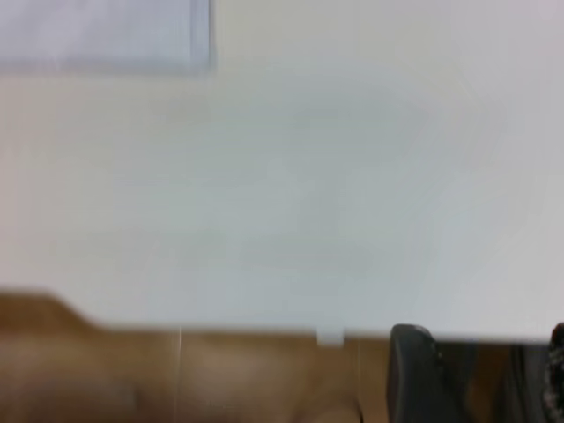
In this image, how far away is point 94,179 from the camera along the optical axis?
1.443 feet

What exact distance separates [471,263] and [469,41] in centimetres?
19.5

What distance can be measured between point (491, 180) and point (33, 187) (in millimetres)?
377

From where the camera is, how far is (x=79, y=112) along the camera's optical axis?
447 mm

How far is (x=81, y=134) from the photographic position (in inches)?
17.50

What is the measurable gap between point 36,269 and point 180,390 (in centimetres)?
65.0

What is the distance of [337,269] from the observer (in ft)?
1.439

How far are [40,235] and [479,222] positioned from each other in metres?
0.359

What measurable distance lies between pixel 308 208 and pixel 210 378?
26.25 inches

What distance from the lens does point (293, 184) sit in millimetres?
448

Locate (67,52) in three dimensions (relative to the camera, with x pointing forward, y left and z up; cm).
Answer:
(45.3, 17.6, 13.7)

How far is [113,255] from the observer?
432 mm

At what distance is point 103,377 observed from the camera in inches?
40.09

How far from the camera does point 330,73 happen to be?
463mm

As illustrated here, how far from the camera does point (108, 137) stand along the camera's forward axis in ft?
1.460

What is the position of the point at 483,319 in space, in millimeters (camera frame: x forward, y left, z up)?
(437, -167, -84)

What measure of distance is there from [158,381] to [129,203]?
669 mm

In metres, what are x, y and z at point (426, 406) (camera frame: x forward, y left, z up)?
(0.087, -0.024, -0.031)

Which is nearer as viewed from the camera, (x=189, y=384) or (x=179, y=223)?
(x=179, y=223)

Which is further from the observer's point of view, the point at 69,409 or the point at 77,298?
the point at 69,409
